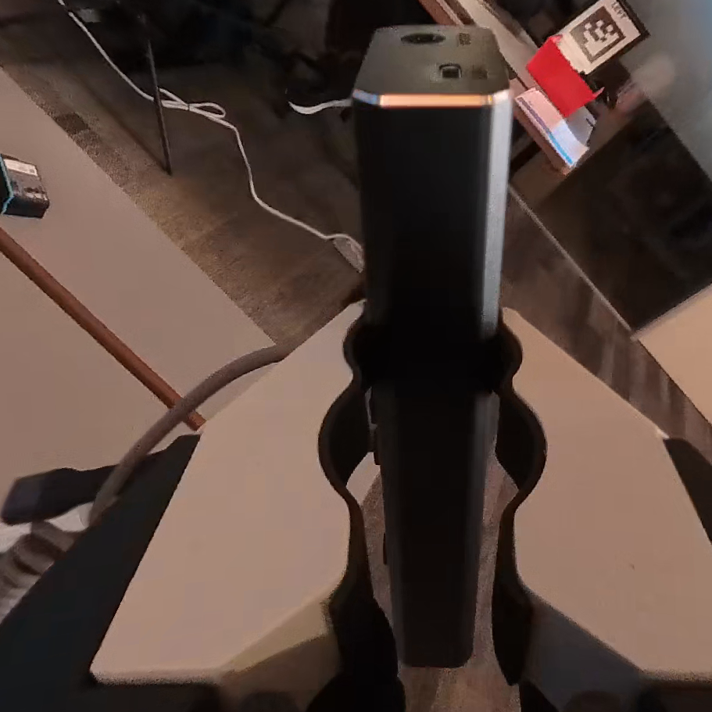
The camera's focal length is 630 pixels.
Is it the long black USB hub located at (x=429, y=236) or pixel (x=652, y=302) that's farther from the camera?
pixel (x=652, y=302)
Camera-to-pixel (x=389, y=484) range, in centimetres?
14.0 cm
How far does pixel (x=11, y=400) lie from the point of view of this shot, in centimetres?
56.2 cm
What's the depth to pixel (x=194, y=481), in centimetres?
9.0 cm
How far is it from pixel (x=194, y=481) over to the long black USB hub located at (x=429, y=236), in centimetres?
5.3 cm
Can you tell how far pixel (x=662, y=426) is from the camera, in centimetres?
350.8 cm
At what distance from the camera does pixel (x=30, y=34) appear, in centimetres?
189.7 cm
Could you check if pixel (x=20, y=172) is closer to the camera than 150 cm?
yes
